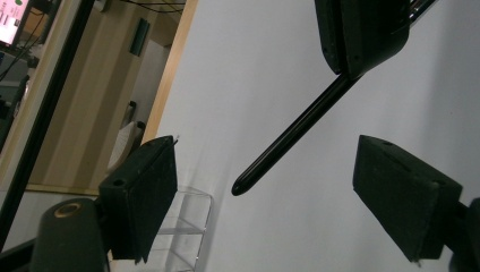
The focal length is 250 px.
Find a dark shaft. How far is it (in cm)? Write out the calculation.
Position in the image: (342, 84)
Edge pixels: (233, 193), (348, 78)
Size in the image = √((348 − 233)² + (193 − 78)²) = 163 px
Actual size ≈ 7.1 cm
Distance = focal length × actual size ÷ size in the image = 250 × 7.1 ÷ 163 = 10.9 cm
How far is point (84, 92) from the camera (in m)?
1.248
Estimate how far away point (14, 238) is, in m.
1.066
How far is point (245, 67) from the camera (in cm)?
31.6
